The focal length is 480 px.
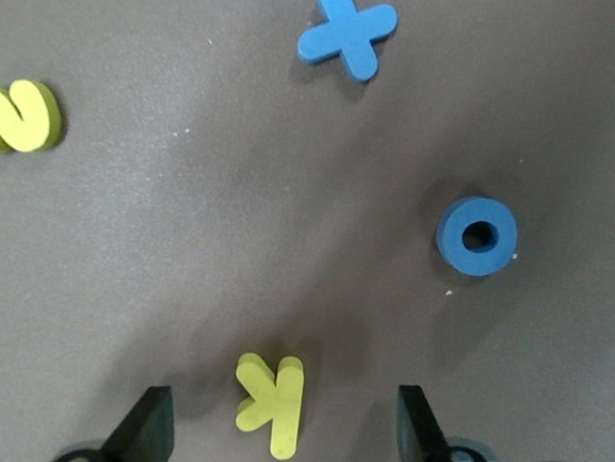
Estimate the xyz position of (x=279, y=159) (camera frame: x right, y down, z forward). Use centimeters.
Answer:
(-0.9, -2.2, 14.9)

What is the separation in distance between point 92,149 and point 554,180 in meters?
0.15

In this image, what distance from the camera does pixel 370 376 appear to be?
163 millimetres

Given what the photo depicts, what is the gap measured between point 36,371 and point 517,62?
0.18 metres

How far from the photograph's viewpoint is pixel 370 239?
15.4cm

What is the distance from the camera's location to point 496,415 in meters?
0.17

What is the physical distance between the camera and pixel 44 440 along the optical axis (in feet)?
0.53

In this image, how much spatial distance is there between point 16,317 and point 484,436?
164 millimetres

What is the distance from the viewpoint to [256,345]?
159 mm

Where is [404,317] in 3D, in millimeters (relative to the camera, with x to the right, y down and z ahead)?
(32, 29, 159)

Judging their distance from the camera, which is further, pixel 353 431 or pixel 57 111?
pixel 353 431

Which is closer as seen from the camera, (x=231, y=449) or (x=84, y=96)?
(x=84, y=96)

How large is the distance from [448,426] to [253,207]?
0.335ft

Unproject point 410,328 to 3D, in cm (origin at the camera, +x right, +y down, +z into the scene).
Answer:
(3.5, 3.3, 16.0)

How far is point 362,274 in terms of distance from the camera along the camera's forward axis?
15.6cm

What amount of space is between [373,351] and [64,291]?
10.3 centimetres

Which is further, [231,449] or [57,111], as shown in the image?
[231,449]

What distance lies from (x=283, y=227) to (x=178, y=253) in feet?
0.11

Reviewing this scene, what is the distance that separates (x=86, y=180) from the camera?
0.486 feet

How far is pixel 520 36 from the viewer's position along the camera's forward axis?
14.5cm

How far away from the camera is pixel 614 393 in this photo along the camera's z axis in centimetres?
16.7
